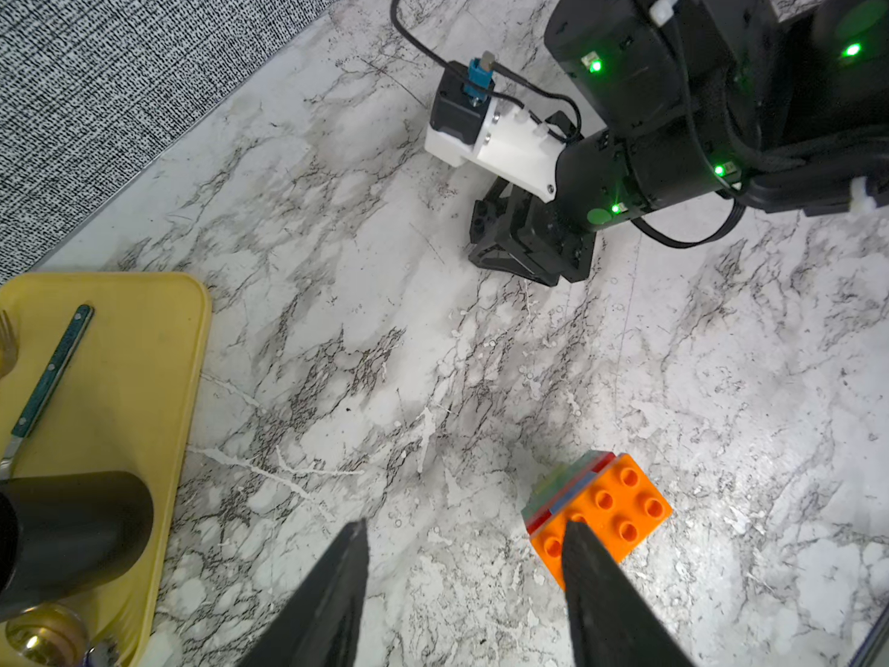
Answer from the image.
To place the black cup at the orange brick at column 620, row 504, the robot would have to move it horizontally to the right in the image.
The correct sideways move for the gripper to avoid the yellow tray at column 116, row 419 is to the right.
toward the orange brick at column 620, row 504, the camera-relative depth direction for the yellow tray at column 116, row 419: closer
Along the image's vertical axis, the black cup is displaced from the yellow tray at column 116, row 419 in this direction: down.
